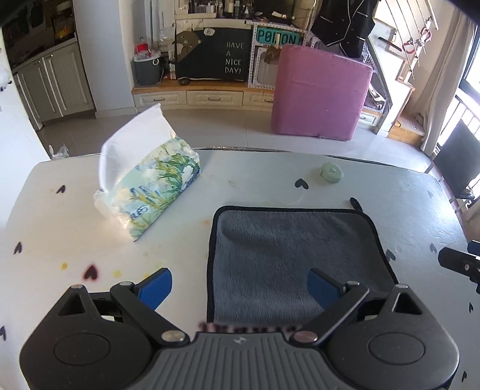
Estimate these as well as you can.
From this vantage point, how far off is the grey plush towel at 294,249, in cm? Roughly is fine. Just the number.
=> 33
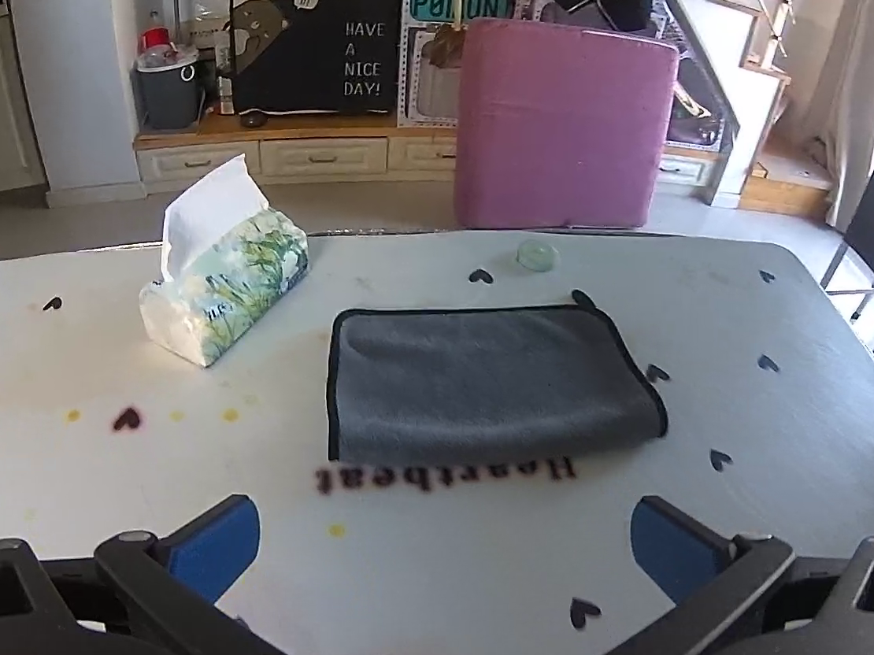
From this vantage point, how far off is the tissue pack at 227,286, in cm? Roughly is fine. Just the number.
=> 52
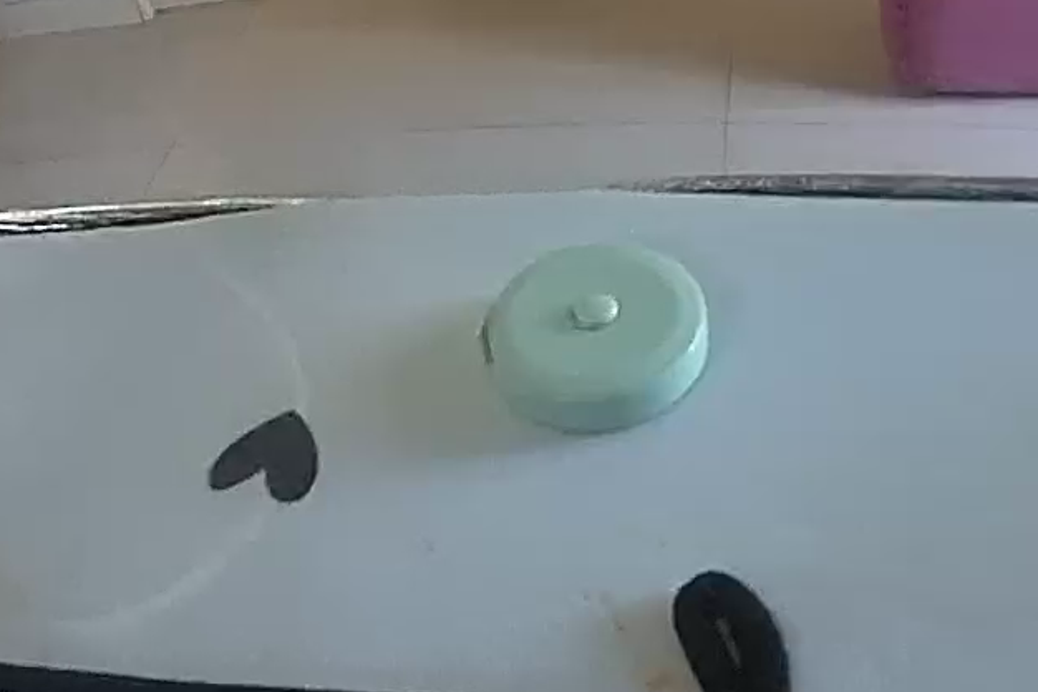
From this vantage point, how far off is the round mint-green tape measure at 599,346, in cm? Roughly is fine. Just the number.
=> 28
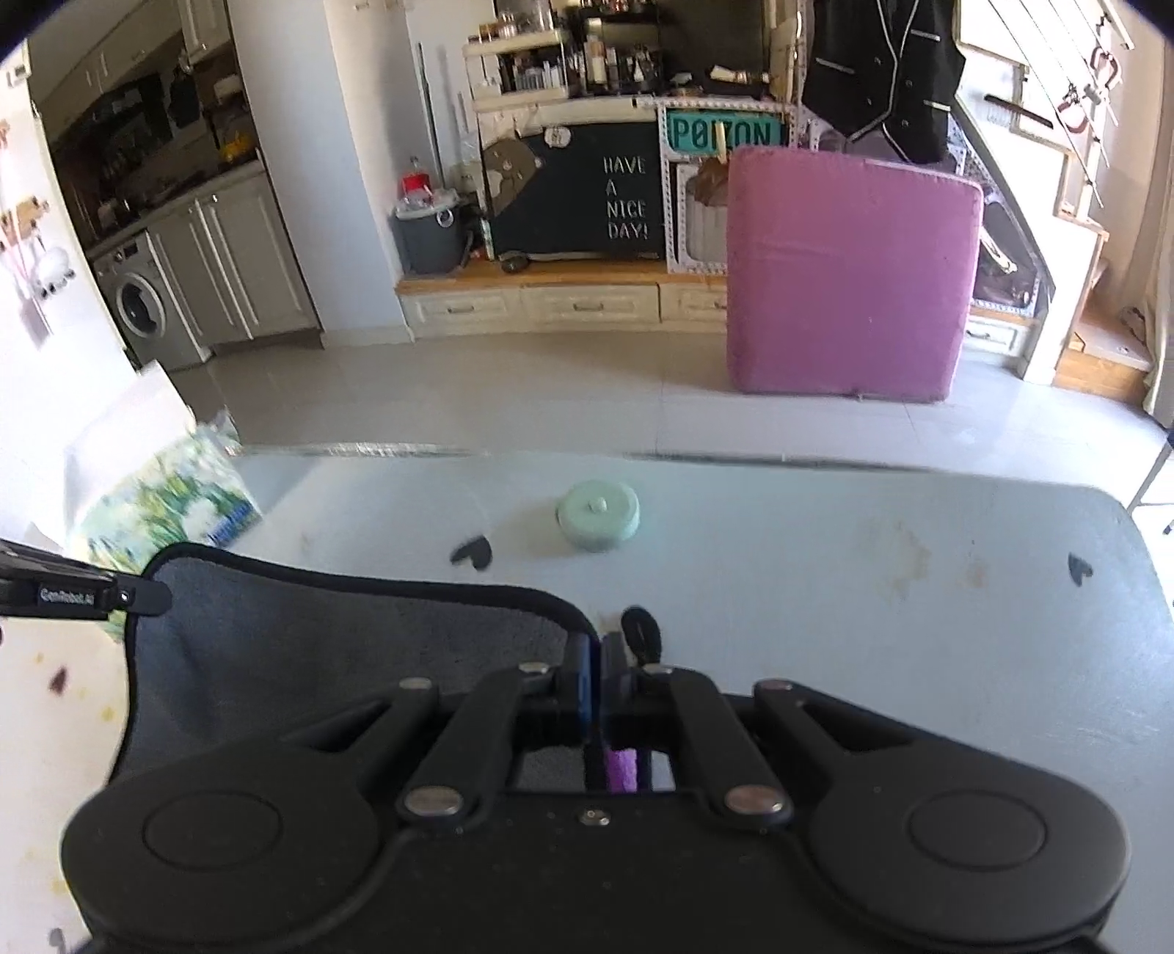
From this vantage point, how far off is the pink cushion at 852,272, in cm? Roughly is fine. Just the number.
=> 130
